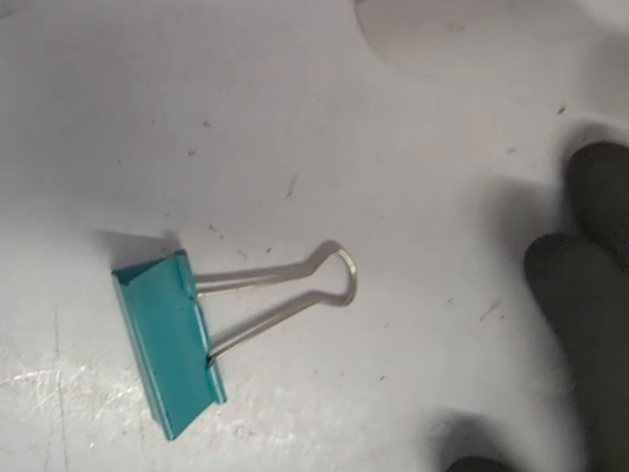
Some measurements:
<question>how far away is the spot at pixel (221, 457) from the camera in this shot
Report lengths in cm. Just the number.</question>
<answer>19.9</answer>
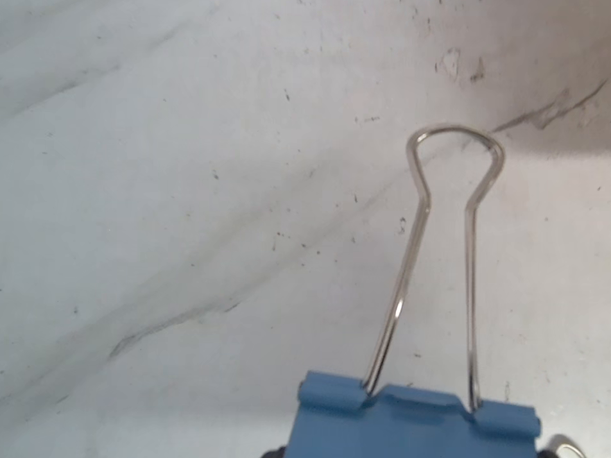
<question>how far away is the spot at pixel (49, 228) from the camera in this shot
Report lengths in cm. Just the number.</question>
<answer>19.2</answer>
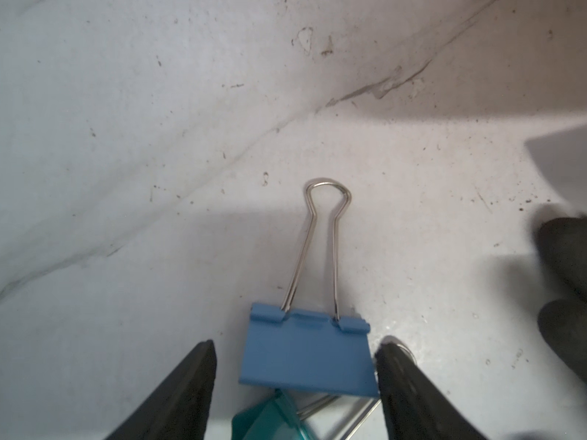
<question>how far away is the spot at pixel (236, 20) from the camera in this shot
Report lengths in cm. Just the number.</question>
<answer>11.0</answer>
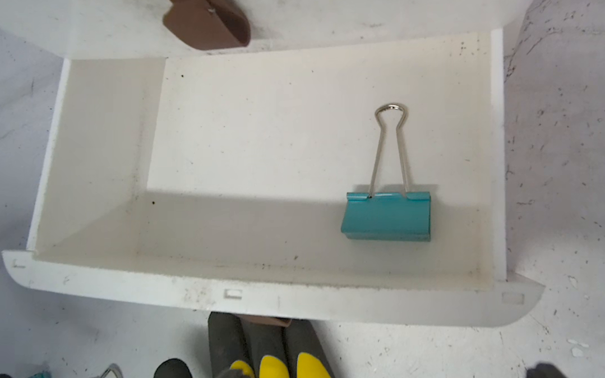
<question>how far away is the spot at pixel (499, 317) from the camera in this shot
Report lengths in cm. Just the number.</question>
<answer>14.3</answer>
